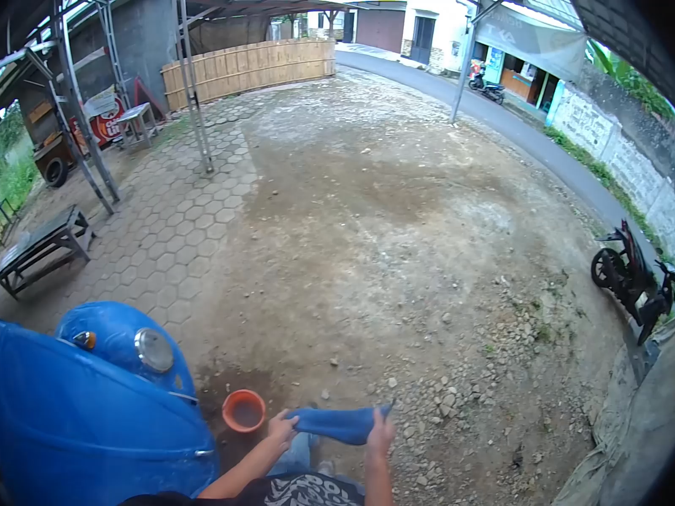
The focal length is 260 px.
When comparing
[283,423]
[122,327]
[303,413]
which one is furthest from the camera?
[122,327]

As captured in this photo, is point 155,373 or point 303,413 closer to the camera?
point 303,413

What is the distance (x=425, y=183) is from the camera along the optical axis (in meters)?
2.727

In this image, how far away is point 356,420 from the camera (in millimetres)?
494

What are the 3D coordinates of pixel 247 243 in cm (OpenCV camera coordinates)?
(-73.5, -8.0, 204.5)

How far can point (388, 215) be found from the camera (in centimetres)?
231.8

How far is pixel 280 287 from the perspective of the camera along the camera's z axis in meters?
1.821

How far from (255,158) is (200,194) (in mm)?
790

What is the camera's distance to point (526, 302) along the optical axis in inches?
70.18

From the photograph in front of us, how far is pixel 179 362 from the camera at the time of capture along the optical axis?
107.9 centimetres

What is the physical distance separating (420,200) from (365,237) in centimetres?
82.9

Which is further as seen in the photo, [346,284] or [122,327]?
[346,284]

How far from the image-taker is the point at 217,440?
1.106 meters

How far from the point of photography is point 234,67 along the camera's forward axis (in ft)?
11.554

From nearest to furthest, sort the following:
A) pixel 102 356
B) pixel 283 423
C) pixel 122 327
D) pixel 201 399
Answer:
pixel 283 423 → pixel 102 356 → pixel 122 327 → pixel 201 399

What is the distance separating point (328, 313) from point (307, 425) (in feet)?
3.936

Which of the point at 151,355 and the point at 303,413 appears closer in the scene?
the point at 303,413

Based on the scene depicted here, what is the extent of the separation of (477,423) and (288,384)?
1248mm

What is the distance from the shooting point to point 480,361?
149.4 cm

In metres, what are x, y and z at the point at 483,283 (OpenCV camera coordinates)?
(1.250, 0.246, 1.951)

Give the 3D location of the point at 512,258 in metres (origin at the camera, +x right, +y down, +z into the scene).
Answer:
(1.726, 0.034, 2.121)

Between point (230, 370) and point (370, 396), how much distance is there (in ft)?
2.874

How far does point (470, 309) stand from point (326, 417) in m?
1.617
